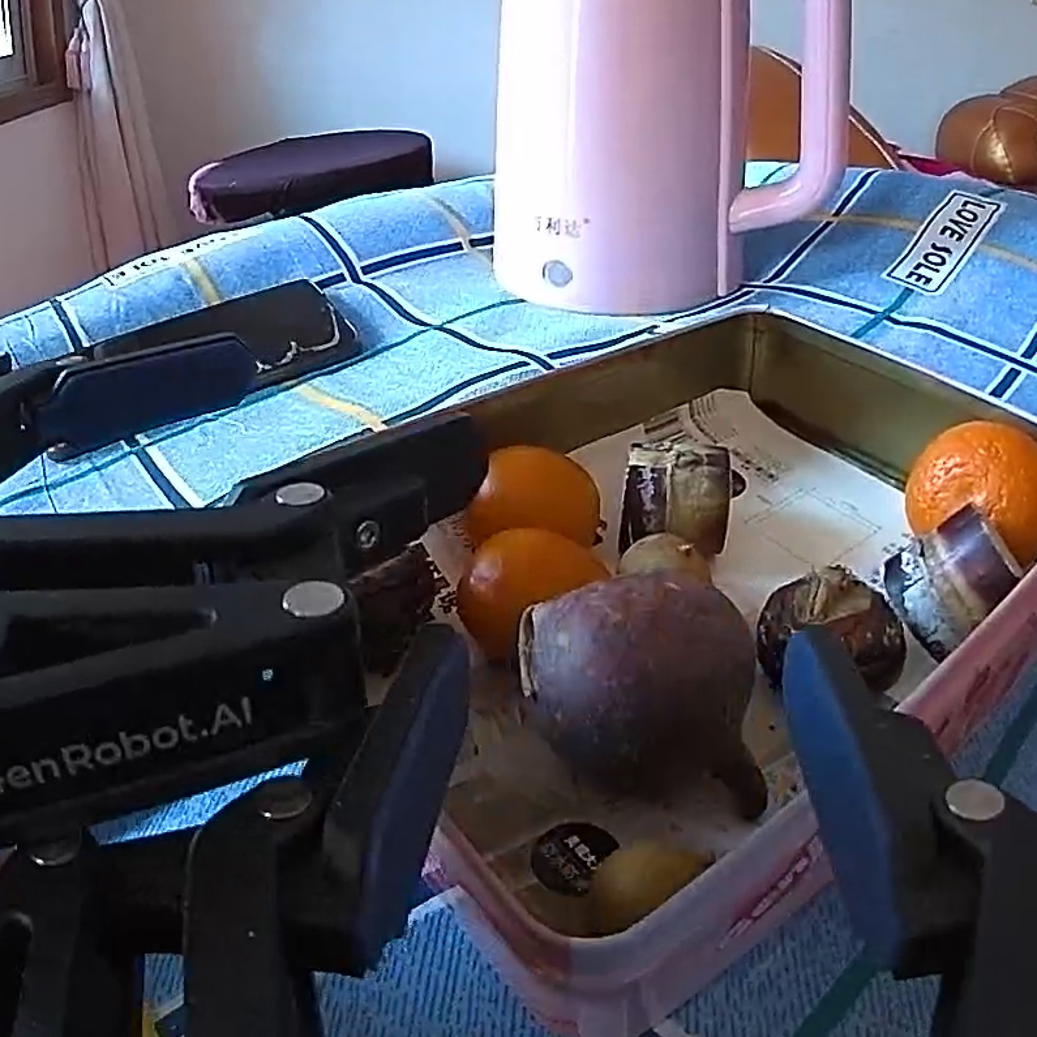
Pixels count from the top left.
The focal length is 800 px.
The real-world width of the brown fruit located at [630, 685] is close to 0.045m.
